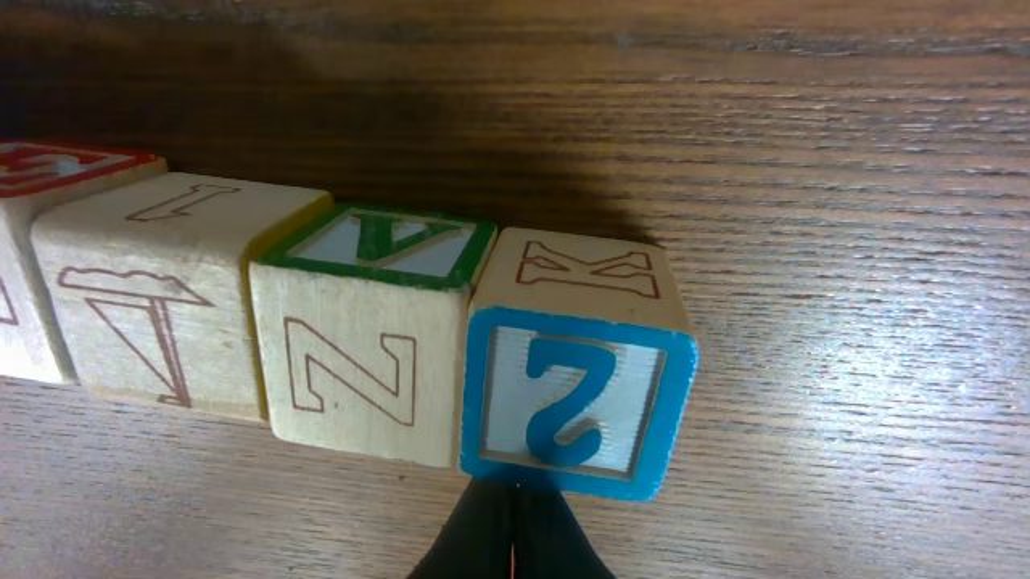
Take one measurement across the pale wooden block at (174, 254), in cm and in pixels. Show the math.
True span ≈ 3.9 cm
Opposite edges: (151, 401), (188, 174)
Span in the image = √((188 − 151)² + (401 − 174)²) = 230 px
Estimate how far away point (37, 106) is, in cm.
9.5
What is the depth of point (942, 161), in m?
0.080
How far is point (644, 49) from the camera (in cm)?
7.9
